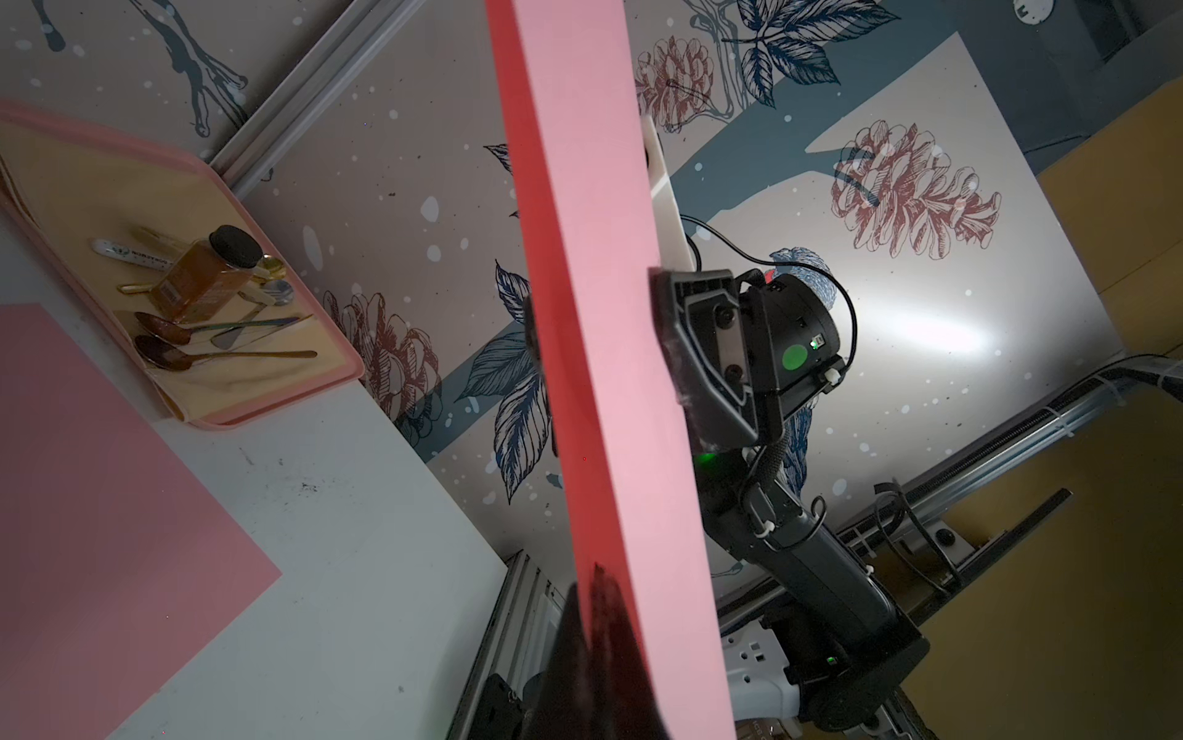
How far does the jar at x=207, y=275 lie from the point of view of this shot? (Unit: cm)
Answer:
Approx. 42.1 centimeters.
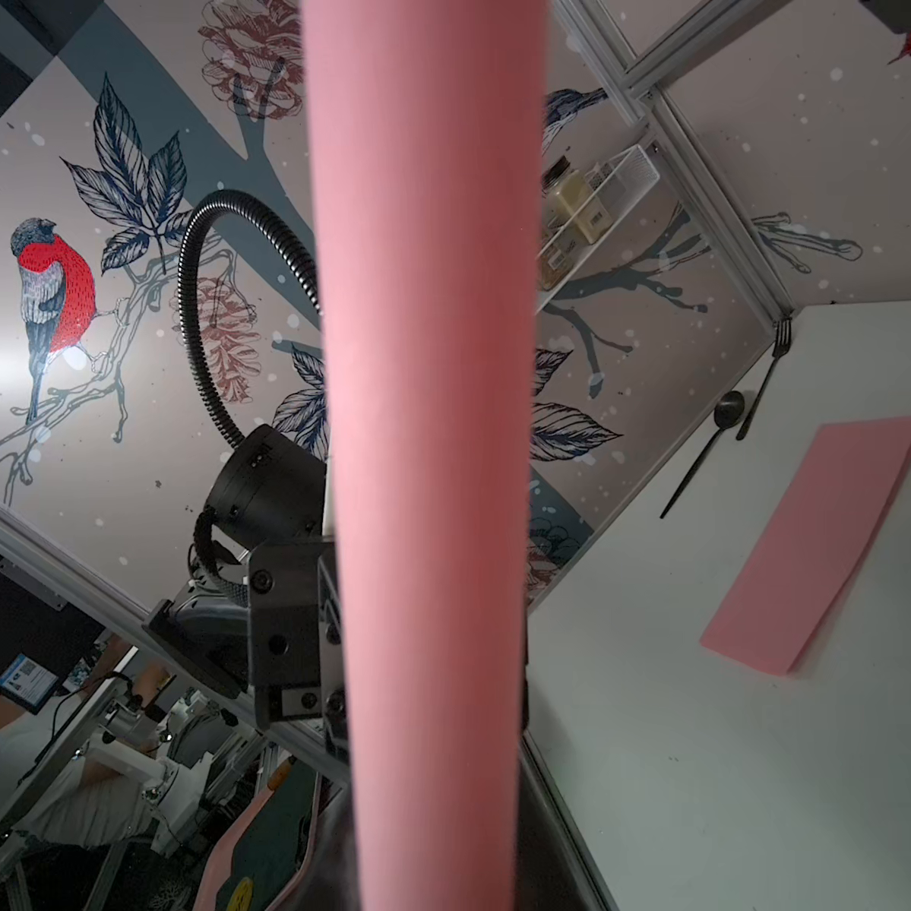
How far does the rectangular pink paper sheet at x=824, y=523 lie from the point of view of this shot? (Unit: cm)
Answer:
Approx. 53.6 centimeters.
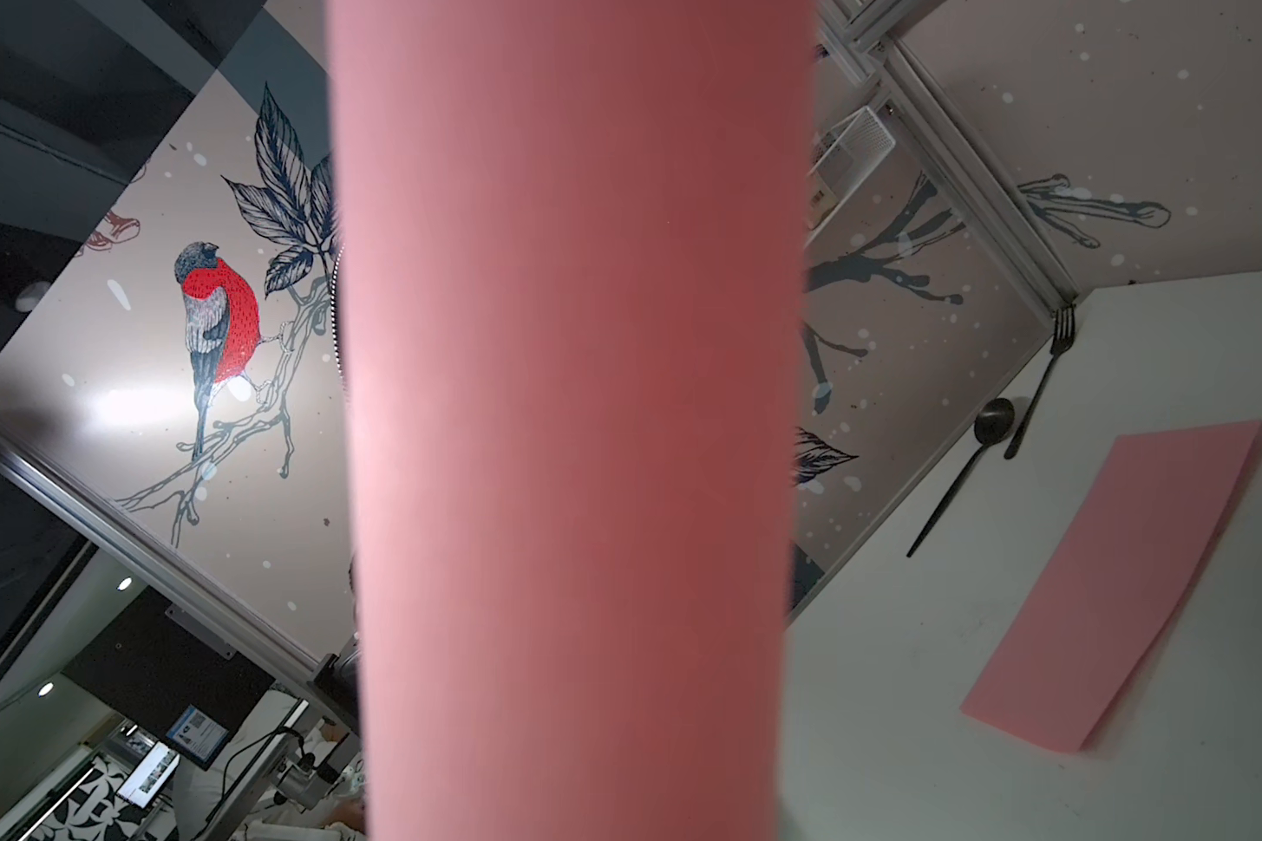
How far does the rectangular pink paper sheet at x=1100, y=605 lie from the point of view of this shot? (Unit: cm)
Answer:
Approx. 47.3 centimeters.
